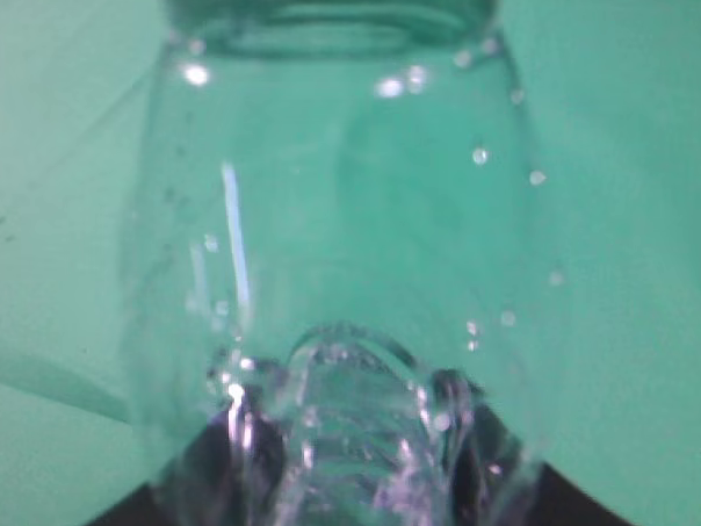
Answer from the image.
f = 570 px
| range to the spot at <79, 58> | 16.4 inches. |
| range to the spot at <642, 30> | 13.2 inches. |
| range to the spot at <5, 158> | 13.4 inches. |
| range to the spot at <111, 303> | 10.1 inches. |
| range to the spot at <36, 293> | 10.4 inches. |
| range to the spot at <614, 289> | 8.6 inches. |
